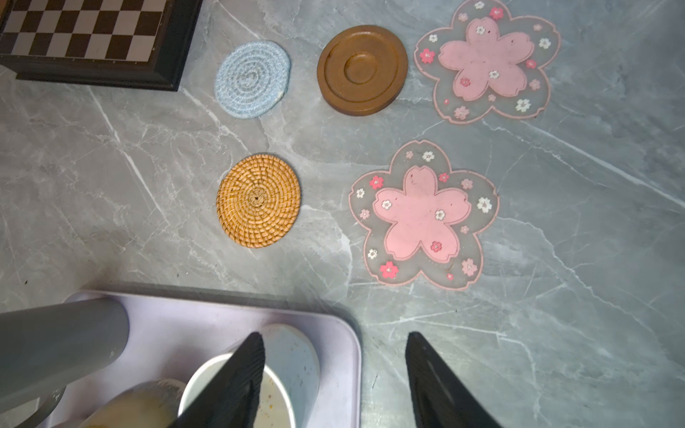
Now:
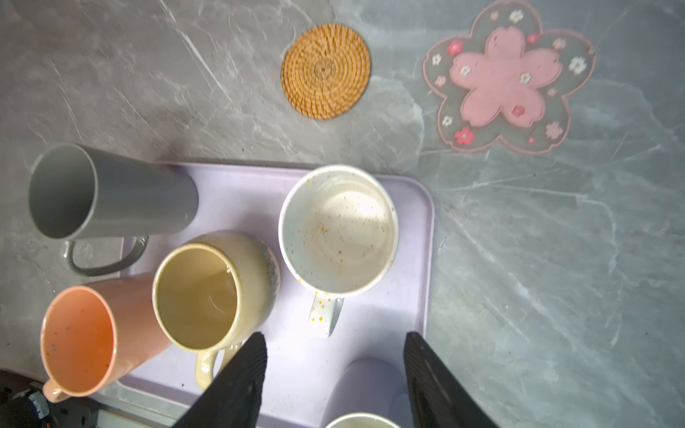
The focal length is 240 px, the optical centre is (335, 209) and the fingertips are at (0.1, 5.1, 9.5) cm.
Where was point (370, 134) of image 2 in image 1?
[301, 263]
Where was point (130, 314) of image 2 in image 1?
out of view
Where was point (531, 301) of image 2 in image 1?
out of view
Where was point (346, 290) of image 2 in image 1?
out of view
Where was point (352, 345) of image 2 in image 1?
out of view
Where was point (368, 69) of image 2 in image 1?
[298, 199]
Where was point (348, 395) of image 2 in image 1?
out of view
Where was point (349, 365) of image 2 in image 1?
out of view
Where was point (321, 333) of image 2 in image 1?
out of view
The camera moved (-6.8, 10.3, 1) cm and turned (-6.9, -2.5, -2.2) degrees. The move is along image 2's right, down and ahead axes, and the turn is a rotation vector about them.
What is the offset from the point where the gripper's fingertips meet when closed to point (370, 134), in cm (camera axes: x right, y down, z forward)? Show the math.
Same point in image 1: (301, 263)
Lens distortion: small, but non-square pixels can throw off triangulation
Depth by eye ≈ 27.3 cm
Right of the camera ≈ 4.0 cm
Down from the camera ≈ -7.9 cm
From the fingertips = (right, down, depth) − fingertips = (4.0, -7.9, 27.3) − (0.1, 5.1, 9.5) = (3.9, -13.0, 17.8) cm
Between the fingers? no
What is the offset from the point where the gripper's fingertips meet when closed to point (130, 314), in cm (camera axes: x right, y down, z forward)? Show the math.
Same point in image 1: out of view, so can't triangulate
Depth by eye ≈ 22.5 cm
Right of the camera ≈ -19.2 cm
Down from the camera ≈ 9.3 cm
From the fingertips = (right, down, depth) − fingertips = (-19.2, 9.3, 22.5) − (0.1, 5.1, 9.5) = (-19.3, 4.2, 13.0) cm
Between the fingers? no
